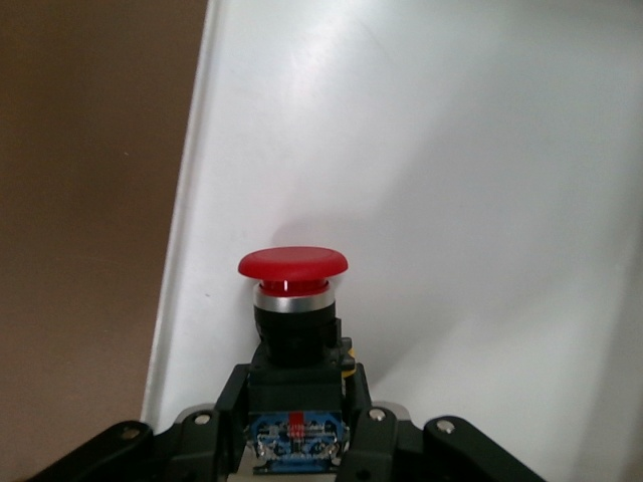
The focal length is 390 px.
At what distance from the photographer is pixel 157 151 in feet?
0.984

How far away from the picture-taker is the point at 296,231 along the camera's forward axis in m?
0.163

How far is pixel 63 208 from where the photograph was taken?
0.303 metres

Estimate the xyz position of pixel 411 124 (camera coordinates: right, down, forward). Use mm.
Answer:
(36, -49, 159)

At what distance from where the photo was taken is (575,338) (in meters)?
0.173

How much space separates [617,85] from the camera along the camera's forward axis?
0.160 m

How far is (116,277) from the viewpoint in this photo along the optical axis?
313 mm

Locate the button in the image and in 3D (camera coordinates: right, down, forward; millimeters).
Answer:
[293,332], at (-10, 30, 131)

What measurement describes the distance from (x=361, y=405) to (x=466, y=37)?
0.478 feet

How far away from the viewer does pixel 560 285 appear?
0.170 meters

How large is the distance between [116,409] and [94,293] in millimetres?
101

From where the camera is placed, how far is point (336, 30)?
0.154m

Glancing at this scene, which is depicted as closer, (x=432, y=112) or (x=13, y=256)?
(x=432, y=112)

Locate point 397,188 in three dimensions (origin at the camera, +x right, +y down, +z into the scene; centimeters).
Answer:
(3.1, -2.3, 16.2)

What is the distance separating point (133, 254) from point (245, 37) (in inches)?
8.63

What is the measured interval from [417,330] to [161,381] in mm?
114

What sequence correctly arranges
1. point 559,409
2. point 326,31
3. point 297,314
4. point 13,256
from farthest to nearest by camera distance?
point 13,256
point 559,409
point 326,31
point 297,314

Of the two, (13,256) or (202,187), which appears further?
(13,256)
